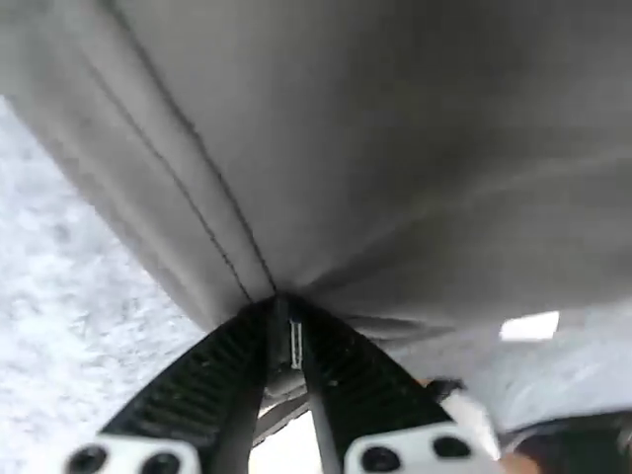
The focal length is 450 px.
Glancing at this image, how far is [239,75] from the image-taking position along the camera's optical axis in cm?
7.9

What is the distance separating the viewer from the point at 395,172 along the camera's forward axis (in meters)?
0.099

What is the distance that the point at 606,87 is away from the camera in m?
0.092

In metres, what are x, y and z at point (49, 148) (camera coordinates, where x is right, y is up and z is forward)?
(-0.046, 0.015, 0.081)

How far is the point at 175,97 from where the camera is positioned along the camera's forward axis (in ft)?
0.265

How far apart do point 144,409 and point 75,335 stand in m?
0.046

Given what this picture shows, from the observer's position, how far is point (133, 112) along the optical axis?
82mm

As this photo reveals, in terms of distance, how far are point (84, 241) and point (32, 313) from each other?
0.030m

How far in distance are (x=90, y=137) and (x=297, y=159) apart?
1.53 inches

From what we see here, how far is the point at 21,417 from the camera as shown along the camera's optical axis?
0.147 meters

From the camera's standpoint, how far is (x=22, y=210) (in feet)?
0.298

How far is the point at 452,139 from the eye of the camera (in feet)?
0.311

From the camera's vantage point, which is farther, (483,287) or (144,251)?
(483,287)

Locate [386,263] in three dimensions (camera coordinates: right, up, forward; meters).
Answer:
(0.021, -0.008, 0.117)

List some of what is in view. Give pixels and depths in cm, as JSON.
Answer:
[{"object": "shirt", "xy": [376, 168], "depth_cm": 9.7}]

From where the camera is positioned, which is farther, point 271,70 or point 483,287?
point 483,287

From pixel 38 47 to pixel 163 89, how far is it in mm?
19

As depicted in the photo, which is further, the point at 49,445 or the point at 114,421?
the point at 49,445
